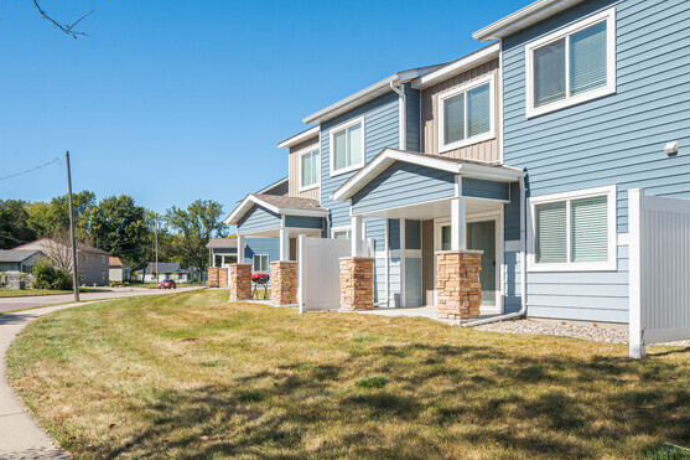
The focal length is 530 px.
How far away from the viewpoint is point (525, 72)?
34.9 ft

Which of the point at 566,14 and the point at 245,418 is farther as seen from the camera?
the point at 566,14

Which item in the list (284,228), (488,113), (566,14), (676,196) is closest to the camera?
(676,196)

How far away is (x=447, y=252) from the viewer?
1008 centimetres

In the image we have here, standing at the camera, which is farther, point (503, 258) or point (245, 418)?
point (503, 258)

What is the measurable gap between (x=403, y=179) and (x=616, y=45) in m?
4.66

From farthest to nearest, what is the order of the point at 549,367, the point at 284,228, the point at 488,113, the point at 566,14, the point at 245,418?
the point at 284,228 > the point at 488,113 > the point at 566,14 > the point at 549,367 > the point at 245,418

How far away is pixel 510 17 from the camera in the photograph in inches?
416

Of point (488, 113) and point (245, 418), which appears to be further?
point (488, 113)

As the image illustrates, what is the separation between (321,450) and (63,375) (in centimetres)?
468

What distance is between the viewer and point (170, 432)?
4.32m

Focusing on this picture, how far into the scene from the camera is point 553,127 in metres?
10.1

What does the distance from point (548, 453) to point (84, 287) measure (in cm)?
5645

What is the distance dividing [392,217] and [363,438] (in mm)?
9978

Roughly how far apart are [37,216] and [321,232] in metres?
77.8

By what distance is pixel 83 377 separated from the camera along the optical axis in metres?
6.60

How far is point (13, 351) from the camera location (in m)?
9.15

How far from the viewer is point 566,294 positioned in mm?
9679

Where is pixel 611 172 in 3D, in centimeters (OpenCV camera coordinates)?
(458, -98, 909)

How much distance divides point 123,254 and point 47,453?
3149 inches

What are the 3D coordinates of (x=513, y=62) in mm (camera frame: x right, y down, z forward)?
(3464, -3436, 10913)

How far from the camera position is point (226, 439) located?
13.5 feet

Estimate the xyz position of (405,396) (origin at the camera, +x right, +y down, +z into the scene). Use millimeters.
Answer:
(578, 1578, 4997)
